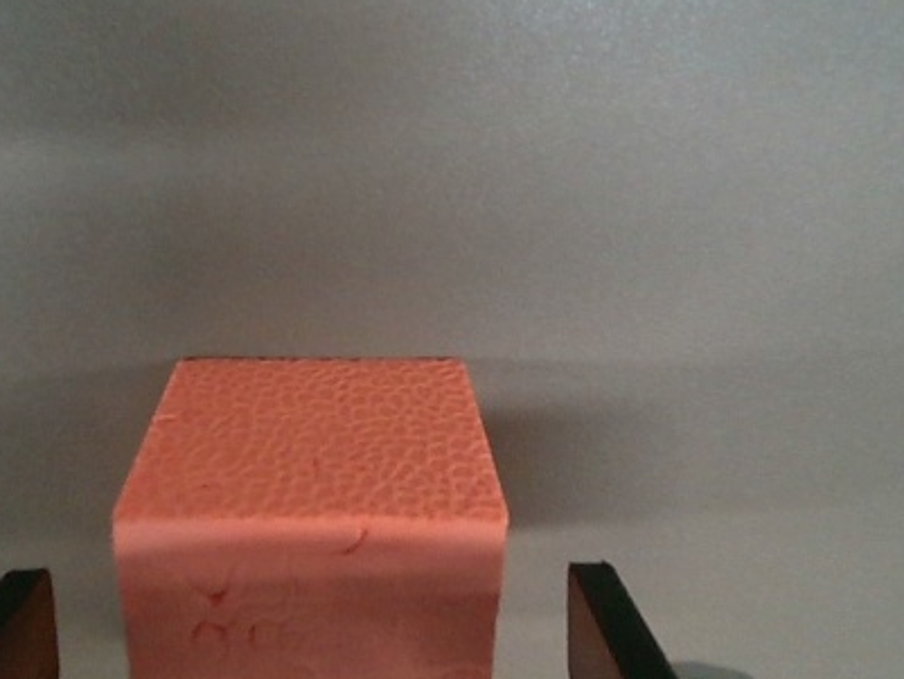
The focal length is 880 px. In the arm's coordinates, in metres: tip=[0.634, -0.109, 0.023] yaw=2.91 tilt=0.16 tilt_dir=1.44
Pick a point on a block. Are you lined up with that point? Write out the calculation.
Block: at (312, 508)
Where the gripper would land: (313, 582)
Error right in the picture ≈ 0.002 m
Error up in the picture ≈ 0.032 m
Picture right, in the arm's axes = (cos(yaw), sin(yaw)) = (cos(2.91), sin(2.91)) = (-0.973, 0.230)
Picture up, in the arm's axes = (-sin(yaw), cos(yaw)) = (-0.230, -0.973)
Move = error right × picture right + error up × picture up = 0.002 × (-0.973, 0.230) + 0.032 × (-0.230, -0.973) = (-0.009, -0.031) m
New position = tip + move = (0.634, -0.109) + (-0.009, -0.031) = (0.625, -0.140) m
Length of the move = √((-0.009)² + (-0.031)²) = 0.032 m
Lined up (within 0.02 m)? 0.032 ≥ 0.02, so no
